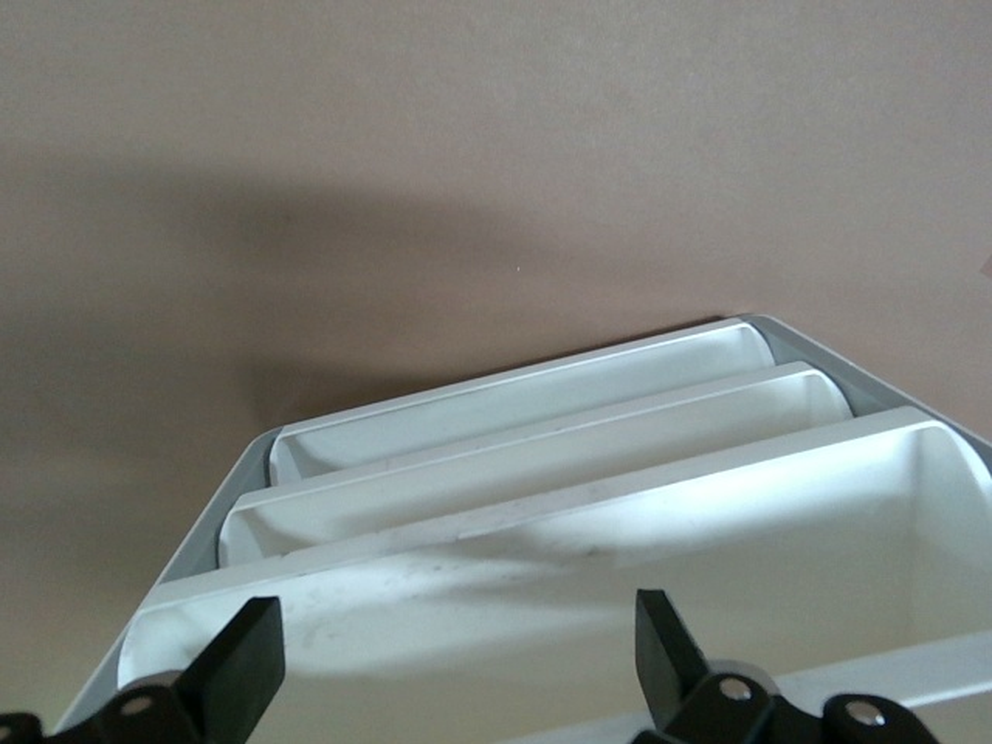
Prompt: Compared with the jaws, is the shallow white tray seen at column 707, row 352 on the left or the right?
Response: right

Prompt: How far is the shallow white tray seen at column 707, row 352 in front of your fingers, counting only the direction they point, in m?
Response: 0.146 m

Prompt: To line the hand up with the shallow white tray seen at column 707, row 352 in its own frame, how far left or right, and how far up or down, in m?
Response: 0.115 m right, then 0.063 m up

